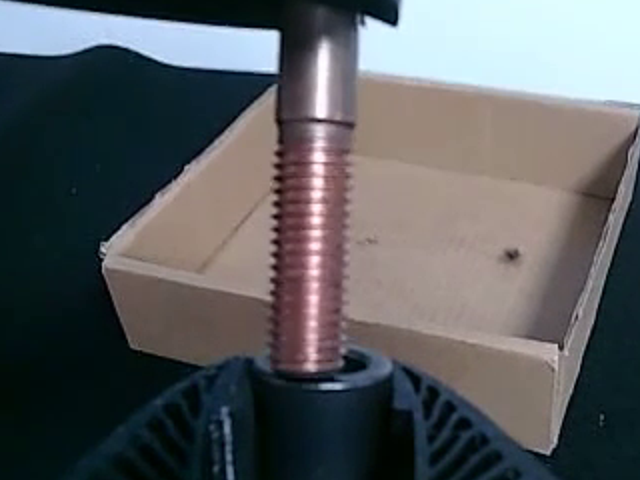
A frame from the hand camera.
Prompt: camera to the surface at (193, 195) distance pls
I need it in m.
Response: Around 0.350 meters

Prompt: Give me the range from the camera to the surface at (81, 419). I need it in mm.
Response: Around 309 millimeters

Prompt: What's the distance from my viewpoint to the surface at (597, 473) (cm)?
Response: Around 27.2 centimeters

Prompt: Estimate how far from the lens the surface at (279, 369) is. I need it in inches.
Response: Around 4.8 inches

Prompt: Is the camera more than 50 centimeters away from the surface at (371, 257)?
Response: No

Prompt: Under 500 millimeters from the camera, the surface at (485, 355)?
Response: Yes

